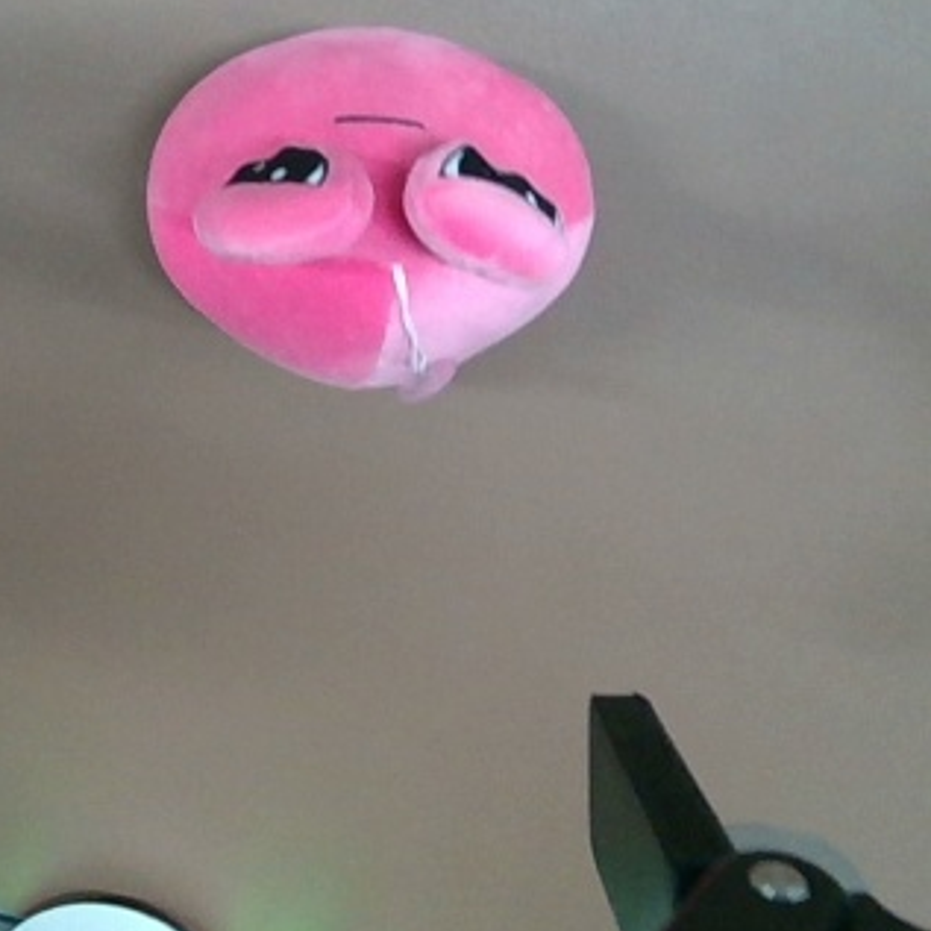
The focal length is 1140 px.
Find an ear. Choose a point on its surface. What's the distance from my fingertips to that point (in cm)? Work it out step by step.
Where the fingertips would meet: at (255, 718), depth ~ 16.4 cm
Ear: at (295, 204), depth ~ 37.0 cm
Ahead = object depth - fingertip depth = 37.0 - 16.4 = 20.6 cm
Right of the fingertips ~ -0.1 cm
Down from the fingertips ~ -9.2 cm
Distance = sqrt(ahead**2 + right**2 + down**2) = sqrt(20.6**2 + (-0.1)**2 + (-9.2)**2) = 22.6 cm
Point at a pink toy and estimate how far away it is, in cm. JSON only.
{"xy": [365, 195], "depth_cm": 38.5}
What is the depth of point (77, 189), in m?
0.572
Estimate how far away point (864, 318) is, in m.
0.563
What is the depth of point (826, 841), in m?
0.648
